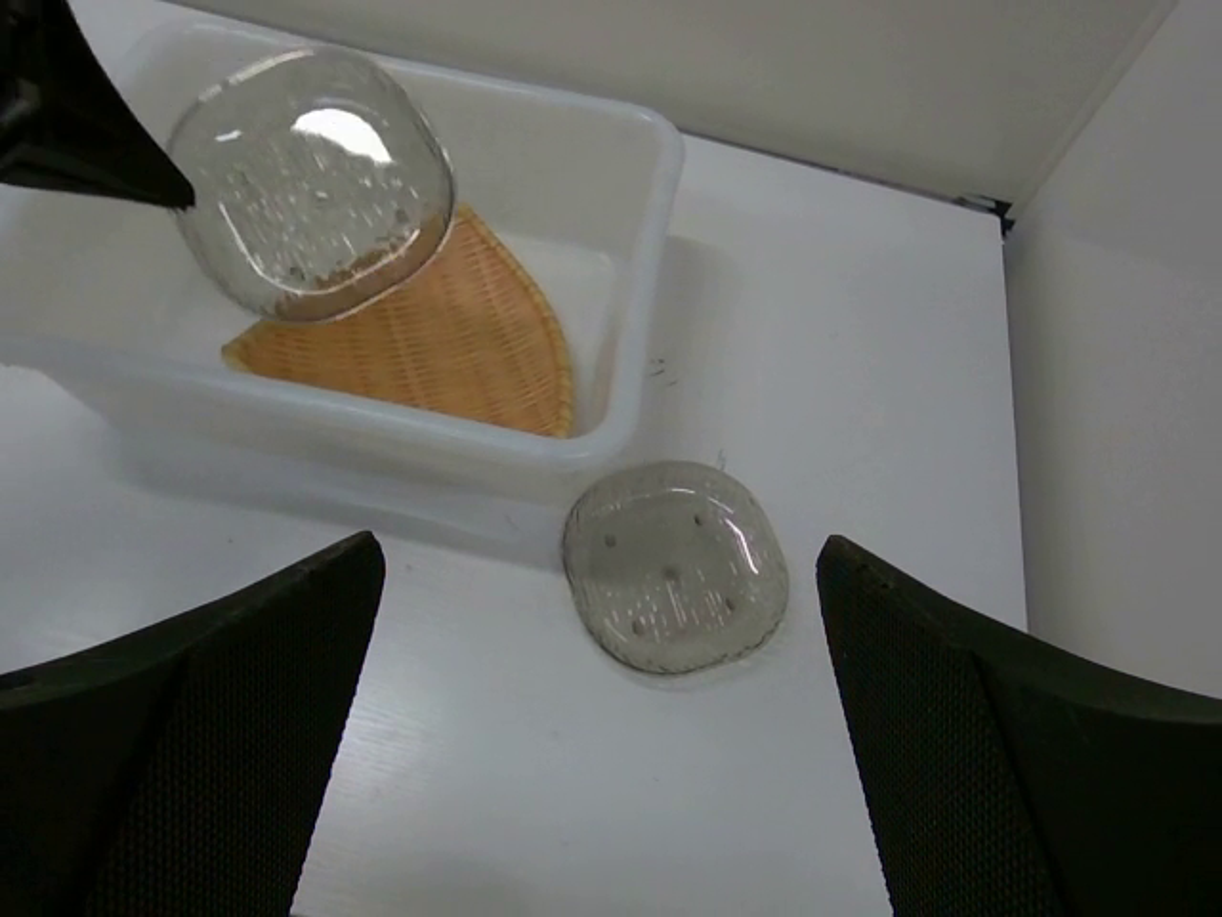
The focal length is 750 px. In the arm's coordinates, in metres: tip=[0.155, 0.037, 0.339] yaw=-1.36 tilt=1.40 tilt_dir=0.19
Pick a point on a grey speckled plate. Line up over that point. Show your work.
Grey speckled plate: at (676, 572)
Going straight down, the gripper lands at: (551, 773)
Gap right in the image ~ 0.077 m
Gap up in the image ~ 0.128 m
Image right, in the arm's axes = (cos(yaw), sin(yaw)) = (cos(-1.36), sin(-1.36)) = (0.209, -0.978)
Image up, in the arm's axes = (-sin(yaw), cos(yaw)) = (0.978, 0.209)
Move = gap right * image right + gap up * image up = 0.077 * (0.209, -0.978) + 0.128 * (0.978, 0.209) = (0.141, -0.049) m
Target = tip + move = (0.155, 0.037) + (0.141, -0.049) = (0.296, -0.012) m
Length of the move = sqrt(0.141**2 + (-0.049)**2) = 0.149 m
Lined up already (within 0.02 m)? 0.149 >= 0.02, so no
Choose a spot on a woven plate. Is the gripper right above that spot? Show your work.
Woven plate: at (464, 342)
Going straight down, the gripper lands at: (551, 773)
Gap right in the image ~ -0.081 m
Gap up in the image ~ 0.295 m
Image right, in the arm's axes = (cos(yaw), sin(yaw)) = (cos(-1.36), sin(-1.36)) = (0.209, -0.978)
Image up, in the arm's axes = (-sin(yaw), cos(yaw)) = (0.978, 0.209)
Move = gap right * image right + gap up * image up = -0.081 * (0.209, -0.978) + 0.295 * (0.978, 0.209) = (0.272, 0.141) m
Target = tip + move = (0.155, 0.037) + (0.272, 0.141) = (0.427, 0.178) m
Length of the move = sqrt(0.272**2 + 0.141**2) = 0.306 m
Lined up (within 0.02 m)? 0.306 >= 0.02, so no
